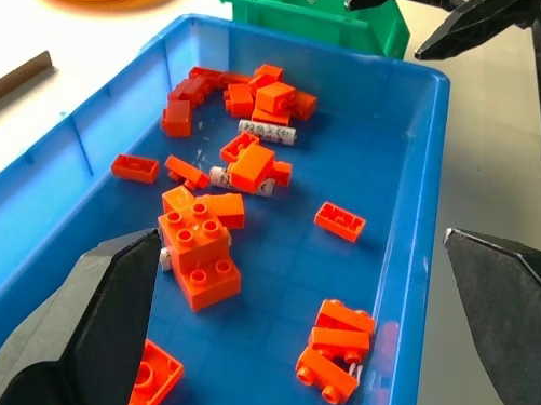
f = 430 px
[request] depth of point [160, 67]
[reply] 356 mm
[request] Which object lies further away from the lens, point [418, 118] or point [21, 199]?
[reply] point [418, 118]
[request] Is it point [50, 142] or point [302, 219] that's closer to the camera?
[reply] point [50, 142]
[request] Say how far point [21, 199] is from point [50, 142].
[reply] 38 mm
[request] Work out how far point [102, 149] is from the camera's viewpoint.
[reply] 303 mm
